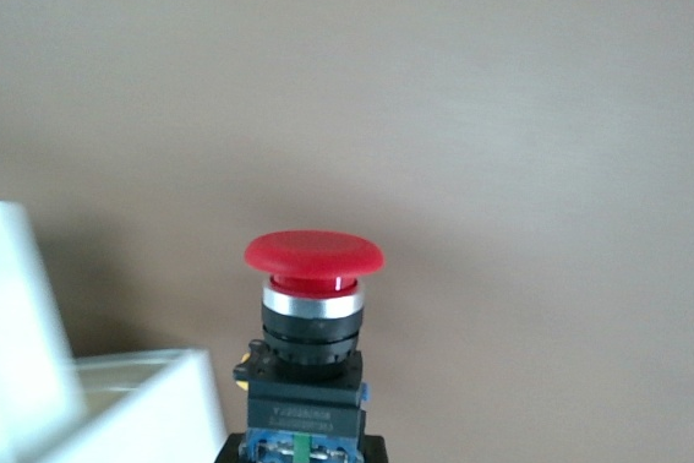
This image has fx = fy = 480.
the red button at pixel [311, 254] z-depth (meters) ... 0.127
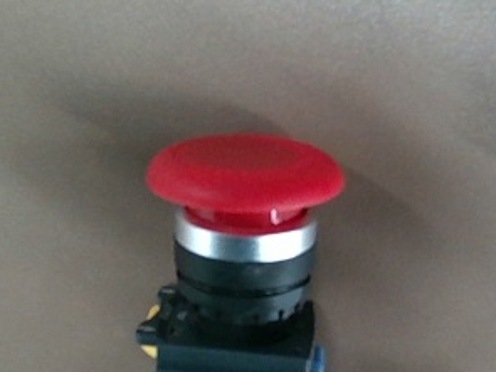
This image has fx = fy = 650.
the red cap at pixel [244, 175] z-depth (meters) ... 0.123
